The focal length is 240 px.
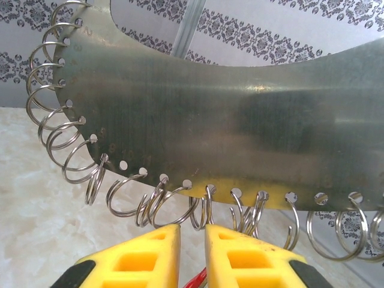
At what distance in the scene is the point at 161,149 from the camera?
94 mm

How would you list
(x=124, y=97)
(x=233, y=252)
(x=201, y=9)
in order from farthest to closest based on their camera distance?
1. (x=201, y=9)
2. (x=124, y=97)
3. (x=233, y=252)

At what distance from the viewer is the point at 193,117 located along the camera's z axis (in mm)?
88

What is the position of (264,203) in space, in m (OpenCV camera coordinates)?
(0.026, 0.021, 0.086)

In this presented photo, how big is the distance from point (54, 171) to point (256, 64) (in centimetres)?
55.8

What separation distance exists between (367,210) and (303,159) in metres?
0.026

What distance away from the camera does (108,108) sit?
0.320 ft

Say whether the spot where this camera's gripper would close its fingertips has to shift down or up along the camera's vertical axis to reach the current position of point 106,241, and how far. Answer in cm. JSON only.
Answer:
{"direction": "down", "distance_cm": 10.2}

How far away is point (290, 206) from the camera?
83mm

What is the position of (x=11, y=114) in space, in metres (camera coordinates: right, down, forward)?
(-0.398, -0.071, 0.513)

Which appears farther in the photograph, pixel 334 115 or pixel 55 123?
pixel 55 123

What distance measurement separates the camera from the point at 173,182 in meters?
0.095

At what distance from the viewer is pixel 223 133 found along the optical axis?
0.282 ft

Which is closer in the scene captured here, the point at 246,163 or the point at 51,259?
the point at 246,163

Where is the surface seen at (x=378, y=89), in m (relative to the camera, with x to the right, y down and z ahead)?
(0.057, -0.017, 0.071)

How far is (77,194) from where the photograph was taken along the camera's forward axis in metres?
0.392

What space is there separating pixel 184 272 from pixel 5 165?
1.106 ft

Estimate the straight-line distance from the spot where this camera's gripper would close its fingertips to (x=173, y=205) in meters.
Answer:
0.378

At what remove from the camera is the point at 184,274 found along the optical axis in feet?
1.120

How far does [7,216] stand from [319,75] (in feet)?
1.289

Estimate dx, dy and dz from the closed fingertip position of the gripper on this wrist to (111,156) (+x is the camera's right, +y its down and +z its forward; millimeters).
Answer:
(-35, -31, 8)

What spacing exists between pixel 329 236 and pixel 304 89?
23.53 inches

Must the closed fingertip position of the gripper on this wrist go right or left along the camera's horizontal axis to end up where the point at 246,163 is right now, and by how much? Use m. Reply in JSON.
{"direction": "right", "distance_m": 0.019}

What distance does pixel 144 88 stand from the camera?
3.61 inches

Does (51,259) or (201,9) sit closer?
(51,259)

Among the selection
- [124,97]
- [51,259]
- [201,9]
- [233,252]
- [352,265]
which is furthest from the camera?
[201,9]

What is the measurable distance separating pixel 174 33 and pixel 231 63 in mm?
233
